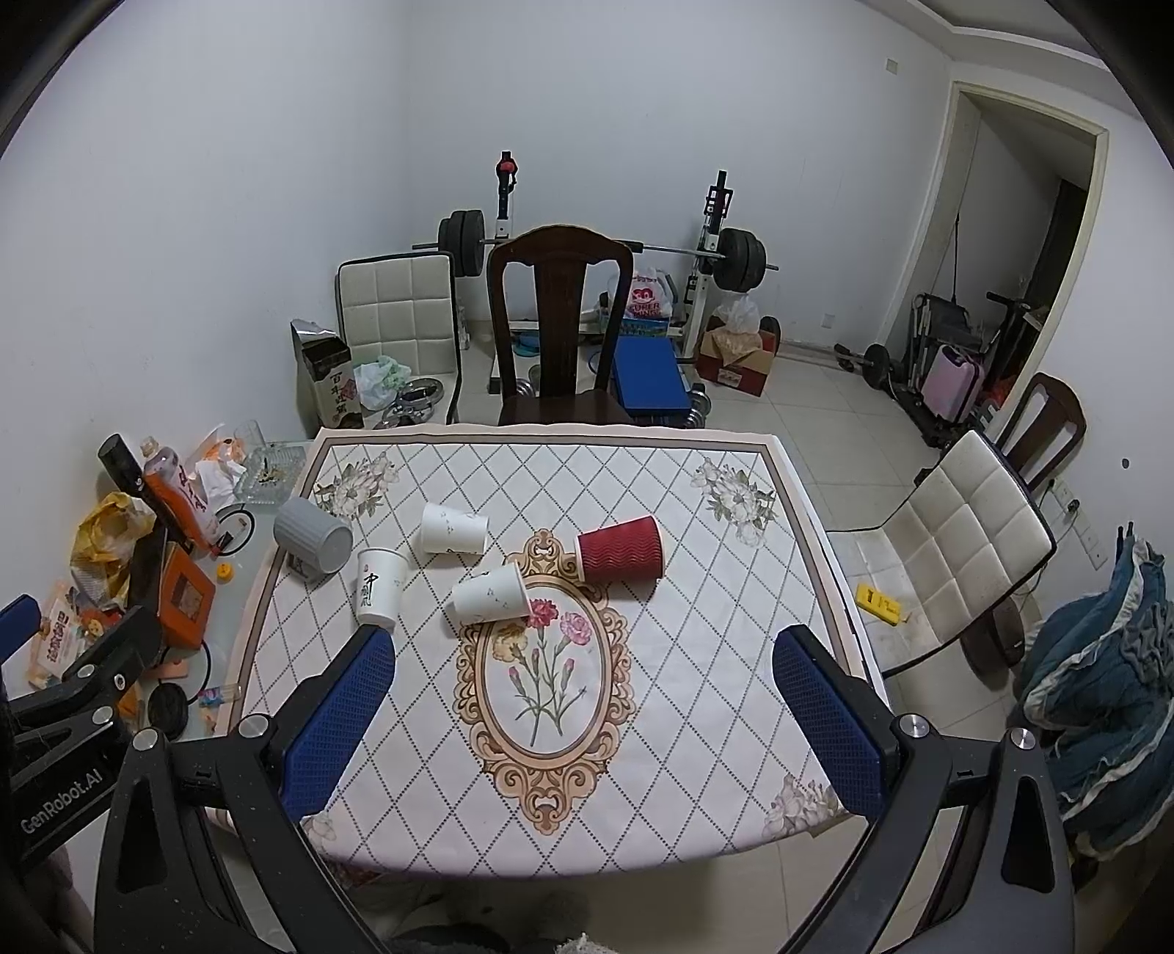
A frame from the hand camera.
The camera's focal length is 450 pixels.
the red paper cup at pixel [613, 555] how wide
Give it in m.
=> 0.071 metres
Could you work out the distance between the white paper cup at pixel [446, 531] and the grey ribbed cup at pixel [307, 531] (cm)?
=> 19.7 centimetres
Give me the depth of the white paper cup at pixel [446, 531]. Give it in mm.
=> 571 millimetres
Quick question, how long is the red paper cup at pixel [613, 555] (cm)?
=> 10.7 centimetres
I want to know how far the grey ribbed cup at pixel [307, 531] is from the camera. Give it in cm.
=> 52.6 centimetres
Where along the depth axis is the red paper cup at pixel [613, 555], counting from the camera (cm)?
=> 55.8 centimetres
